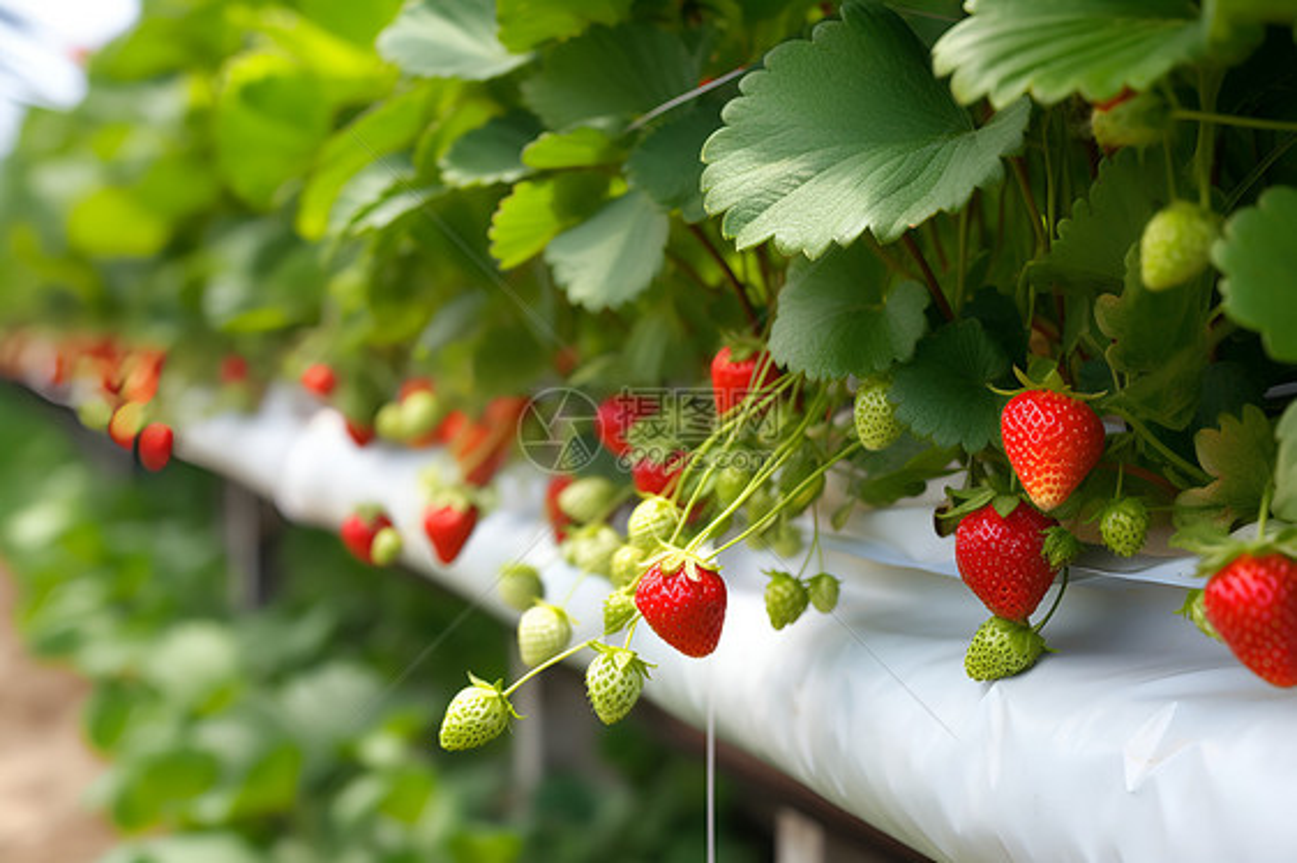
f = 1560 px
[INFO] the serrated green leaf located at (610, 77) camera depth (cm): 63
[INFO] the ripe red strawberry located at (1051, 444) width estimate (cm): 3
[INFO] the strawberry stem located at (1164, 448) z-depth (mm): 480
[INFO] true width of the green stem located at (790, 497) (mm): 2
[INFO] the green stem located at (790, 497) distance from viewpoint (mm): 529
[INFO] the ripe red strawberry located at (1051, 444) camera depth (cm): 45
